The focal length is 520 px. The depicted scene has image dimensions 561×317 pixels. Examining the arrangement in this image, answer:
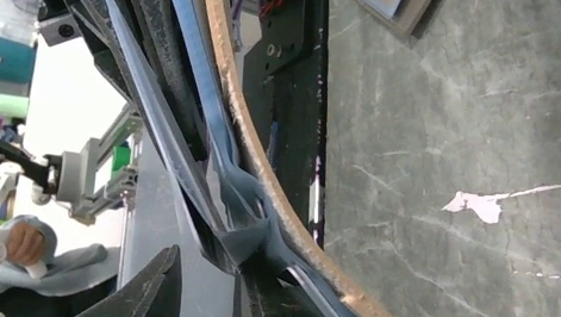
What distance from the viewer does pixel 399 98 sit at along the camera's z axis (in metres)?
0.32

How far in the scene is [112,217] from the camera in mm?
1157

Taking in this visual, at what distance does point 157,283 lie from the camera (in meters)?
0.11

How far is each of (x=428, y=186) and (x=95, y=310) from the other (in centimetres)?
22.2

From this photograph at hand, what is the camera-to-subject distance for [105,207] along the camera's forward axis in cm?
98.6

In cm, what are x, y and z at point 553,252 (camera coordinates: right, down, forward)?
(10.9, 3.8, 21.7)

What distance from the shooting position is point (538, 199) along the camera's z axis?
0.23 metres

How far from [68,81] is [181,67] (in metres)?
2.72

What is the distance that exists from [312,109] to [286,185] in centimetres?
6.2

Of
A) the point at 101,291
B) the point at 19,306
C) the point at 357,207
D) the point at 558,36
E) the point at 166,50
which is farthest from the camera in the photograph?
the point at 101,291

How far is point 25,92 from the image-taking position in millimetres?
2610

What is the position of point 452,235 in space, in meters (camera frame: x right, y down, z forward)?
(0.084, 0.038, 0.263)

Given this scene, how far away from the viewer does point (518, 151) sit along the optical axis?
0.24 metres

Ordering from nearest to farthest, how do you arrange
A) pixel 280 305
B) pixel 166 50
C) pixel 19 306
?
1. pixel 280 305
2. pixel 166 50
3. pixel 19 306

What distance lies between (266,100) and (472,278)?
257mm

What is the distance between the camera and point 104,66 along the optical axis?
195mm

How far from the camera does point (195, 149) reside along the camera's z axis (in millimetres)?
146

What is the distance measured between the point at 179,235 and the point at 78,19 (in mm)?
436

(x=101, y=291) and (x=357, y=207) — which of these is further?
(x=101, y=291)

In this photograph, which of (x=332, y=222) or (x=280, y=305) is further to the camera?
(x=332, y=222)

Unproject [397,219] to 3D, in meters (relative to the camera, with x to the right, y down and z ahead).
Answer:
(0.065, 0.035, 0.297)

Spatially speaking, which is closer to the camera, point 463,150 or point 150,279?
point 150,279

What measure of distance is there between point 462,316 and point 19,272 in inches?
41.07
